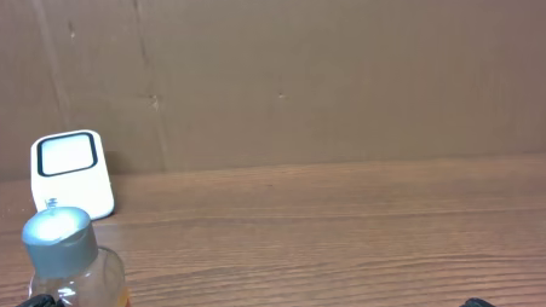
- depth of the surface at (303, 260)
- 16 inches
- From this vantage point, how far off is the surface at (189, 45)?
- 23 inches
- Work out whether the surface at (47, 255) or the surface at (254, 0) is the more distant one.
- the surface at (254, 0)
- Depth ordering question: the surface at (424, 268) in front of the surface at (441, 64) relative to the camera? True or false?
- true
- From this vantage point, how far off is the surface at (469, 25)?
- 22 inches
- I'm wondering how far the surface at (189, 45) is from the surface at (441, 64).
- 15 inches
